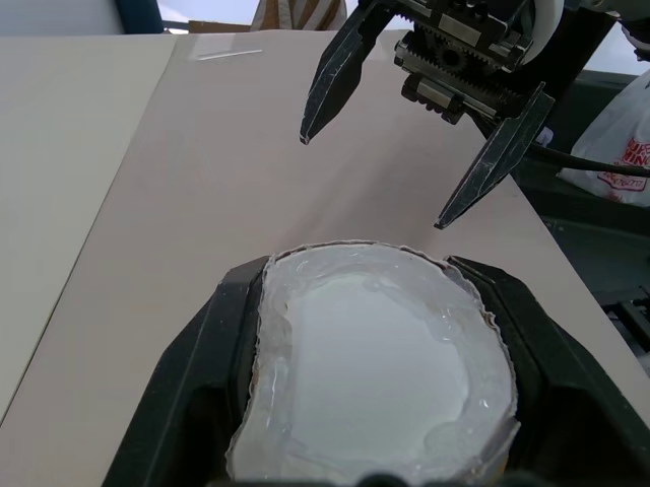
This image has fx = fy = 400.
How far away from the viewer does the point at <349, 378> sit (m)? No need to be exact.
Answer:
0.07 m.
The point at <34, 357> — depth (m)? No need to be exact.
Answer:
0.24 m.
Which object, the point at <359, 70> or the point at <425, 336>, has more distance to the camera?
Answer:
The point at <359, 70>.
Where along the depth axis is the point at <432, 316>, counting from the camera (m)? No need to be exact.
Answer:
0.08 m.
Of the point at <593, 309> and the point at <142, 196>, which has the smaller depth?
Answer:
The point at <593, 309>.
Not the pixel distance, the real one: how far is the point at <359, 70> from the point at <349, 378> (m)? No need to be exact.
Answer:
0.13 m.
